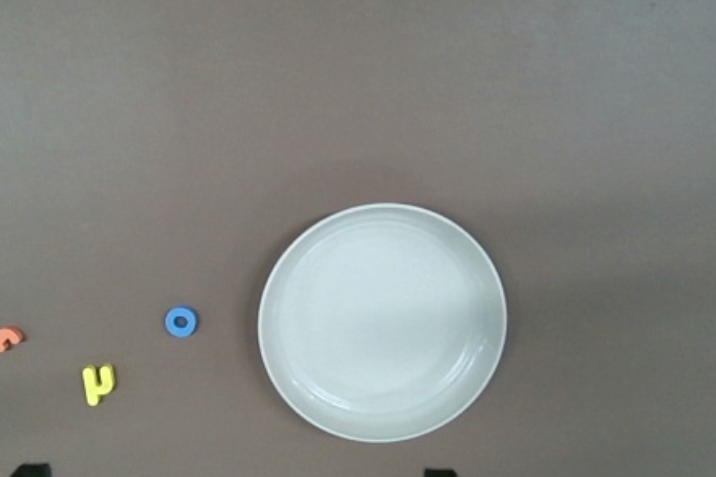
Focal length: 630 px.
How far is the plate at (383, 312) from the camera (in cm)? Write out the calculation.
Real size ≈ 19.7 cm
Edge pixels: (258, 322), (505, 322)
Size in the image = 505 - 258 = 247 px
Distance = focal length × real size / size in the image = 630 × 19.7 / 247 = 50.2 cm
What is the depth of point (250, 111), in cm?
49.1
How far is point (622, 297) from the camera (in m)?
0.519
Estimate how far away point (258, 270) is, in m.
0.514
